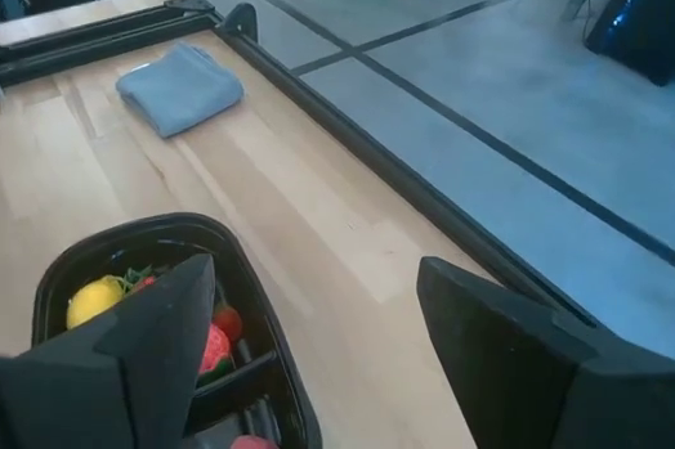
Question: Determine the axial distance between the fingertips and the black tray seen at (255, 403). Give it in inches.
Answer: Approx. 5.1 in.

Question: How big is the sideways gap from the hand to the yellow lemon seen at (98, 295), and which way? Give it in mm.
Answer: I'd say 142 mm left.

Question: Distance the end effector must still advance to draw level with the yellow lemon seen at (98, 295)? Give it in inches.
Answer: Something like 6.7 in.

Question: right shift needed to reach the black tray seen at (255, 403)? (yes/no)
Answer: No

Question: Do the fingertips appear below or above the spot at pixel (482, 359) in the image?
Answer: The fingertips appear above the spot at pixel (482, 359) in the image.

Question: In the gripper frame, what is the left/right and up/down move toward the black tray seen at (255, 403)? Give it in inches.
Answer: Move the gripper 1.0 in left and 6.6 in down.

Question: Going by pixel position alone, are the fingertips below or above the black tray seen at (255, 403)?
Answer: In the shot, the fingertips are above the black tray seen at (255, 403).

